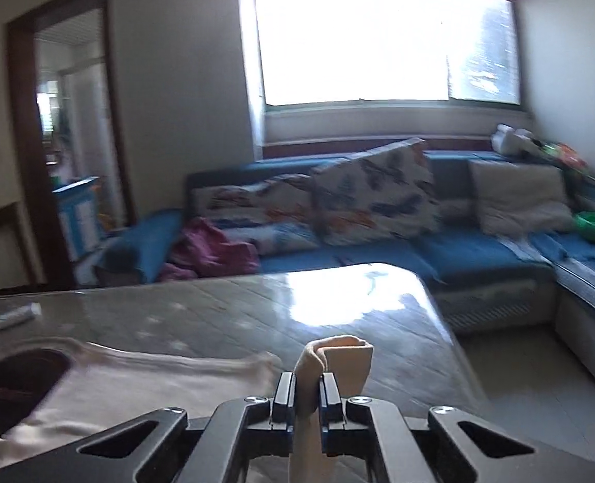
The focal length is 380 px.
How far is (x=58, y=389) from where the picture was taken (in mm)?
400

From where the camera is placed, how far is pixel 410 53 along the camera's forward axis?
2.535 m

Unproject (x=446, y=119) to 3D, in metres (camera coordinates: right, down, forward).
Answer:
(1.069, -0.918, 2.558)

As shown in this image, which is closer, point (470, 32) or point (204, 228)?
point (204, 228)

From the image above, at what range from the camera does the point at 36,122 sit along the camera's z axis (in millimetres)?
2108

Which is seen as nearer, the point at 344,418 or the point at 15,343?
the point at 344,418

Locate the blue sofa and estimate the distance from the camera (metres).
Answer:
(485, 253), 1.541 metres

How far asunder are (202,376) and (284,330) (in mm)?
136

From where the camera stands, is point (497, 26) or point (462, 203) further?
point (497, 26)

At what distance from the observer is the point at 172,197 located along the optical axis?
2139 mm

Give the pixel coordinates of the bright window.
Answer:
[383,32]

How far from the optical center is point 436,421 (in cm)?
8.1

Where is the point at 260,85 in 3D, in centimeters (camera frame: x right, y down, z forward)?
(-25.9, -108.7, 250.6)

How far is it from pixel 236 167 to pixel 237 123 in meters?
0.245

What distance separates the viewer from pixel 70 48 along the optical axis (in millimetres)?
3388

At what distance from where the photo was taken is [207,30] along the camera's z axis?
1858 mm

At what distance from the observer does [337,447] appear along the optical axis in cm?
9.2

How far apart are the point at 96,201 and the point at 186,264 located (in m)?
2.503

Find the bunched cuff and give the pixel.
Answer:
[336, 361]

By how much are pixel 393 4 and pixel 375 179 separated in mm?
1599
